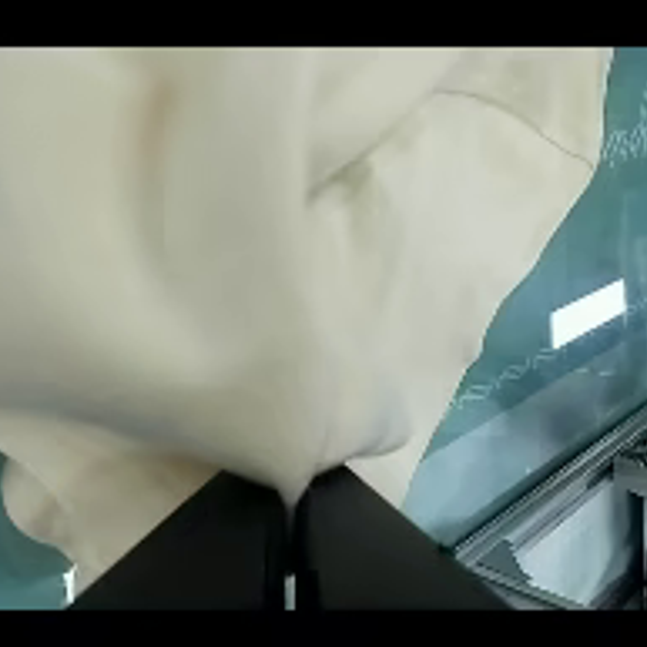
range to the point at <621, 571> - 0.598m
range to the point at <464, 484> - 0.432m
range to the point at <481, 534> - 0.443m
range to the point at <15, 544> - 0.240m
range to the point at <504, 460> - 0.461m
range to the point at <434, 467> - 0.409m
